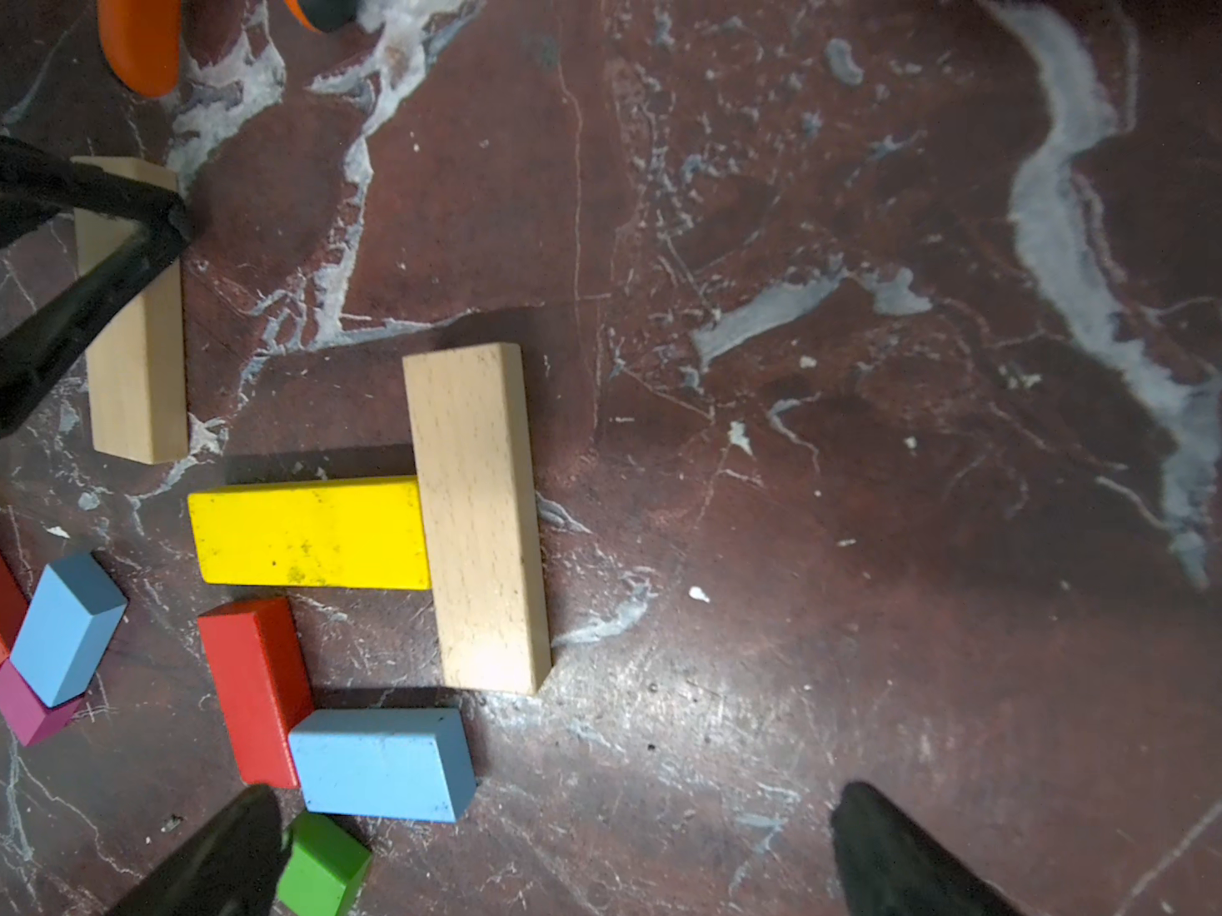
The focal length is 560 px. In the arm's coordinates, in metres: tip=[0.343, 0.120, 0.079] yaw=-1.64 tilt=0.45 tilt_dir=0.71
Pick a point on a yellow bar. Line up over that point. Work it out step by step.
Yellow bar: at (292, 532)
Where the gripper would land: (635, 646)
Gap right in the picture ≈ -0.106 m
Gap up in the picture ≈ 0.026 m
Picture right, in the arm's axes = (cos(yaw), sin(yaw)) = (cos(-1.64), sin(-1.64)) = (-0.069, -0.998)
Picture up, in the arm's axes = (-sin(yaw), cos(yaw)) = (0.998, -0.069)
Move = gap right × picture right + gap up × picture up = -0.106 × (-0.069, -0.998) + 0.026 × (0.998, -0.069) = (0.033, 0.104) m
Goal = tip + move = (0.343, 0.120) + (0.033, 0.104) = (0.376, 0.224) m
Length of the move = √(0.033² + 0.104²) = 0.109 m
Lined up already (within 0.02 m)? 0.109 ≥ 0.02, so no
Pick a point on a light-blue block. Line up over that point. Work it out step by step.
Light-blue block: at (381, 761)
Where the gripper would land: (635, 646)
Gap right in the picture ≈ -0.078 m
Gap up in the picture ≈ -0.043 m
Picture right, in the arm's axes = (cos(yaw), sin(yaw)) = (cos(-1.64), sin(-1.64)) = (-0.069, -0.998)
Picture up, in the arm's axes = (-sin(yaw), cos(yaw)) = (0.998, -0.069)
Move = gap right × picture right + gap up × picture up = -0.078 × (-0.069, -0.998) + (-0.043) × (0.998, -0.069) = (-0.038, 0.081) m
Goal = tip + move = (0.343, 0.120) + (-0.038, 0.081) = (0.305, 0.201) m
Length of the move = √((-0.038)² + 0.081²) = 0.089 m
Lined up already (within 0.02 m)? 0.089 ≥ 0.02, so no
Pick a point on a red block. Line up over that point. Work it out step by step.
Red block: at (247, 633)
Where the gripper would land: (635, 646)
Gap right in the picture ≈ -0.130 m
Gap up in the picture ≈ -0.009 m, after correcting for the viewing angle (in raw pixels, the point is above the landing spot)
Picture right, in the arm's axes = (cos(yaw), sin(yaw)) = (cos(-1.64), sin(-1.64)) = (-0.069, -0.998)
Picture up, in the arm's axes = (-sin(yaw), cos(yaw)) = (0.998, -0.069)
Move = gap right × picture right + gap up × picture up = -0.130 × (-0.069, -0.998) + (-0.009) × (0.998, -0.069) = (0.000, 0.130) m
Goal = tip + move = (0.343, 0.120) + (0.000, 0.130) = (0.343, 0.250) m
Length of the move = √(0.000² + 0.130²) = 0.130 m
Lined up already (within 0.02 m)? 0.130 ≥ 0.02, so no
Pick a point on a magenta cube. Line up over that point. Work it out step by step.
Magenta cube: at (26, 713)
Where the gripper would land: (635, 646)
Gap right in the picture ≈ -0.267 m
Gap up in the picture ≈ -0.065 m
Picture right, in the arm's axes = (cos(yaw), sin(yaw)) = (cos(-1.64), sin(-1.64)) = (-0.069, -0.998)
Picture up, in the arm's axes = (-sin(yaw), cos(yaw)) = (0.998, -0.069)
Move = gap right × picture right + gap up × picture up = -0.267 × (-0.069, -0.998) + (-0.065) × (0.998, -0.069) = (-0.046, 0.271) m
Goal = tip + move = (0.343, 0.120) + (-0.046, 0.271) = (0.297, 0.391) m
Length of the move = √((-0.046)² + 0.271²) = 0.275 m
Lined up already (within 0.02 m)? 0.275 ≥ 0.02, so no
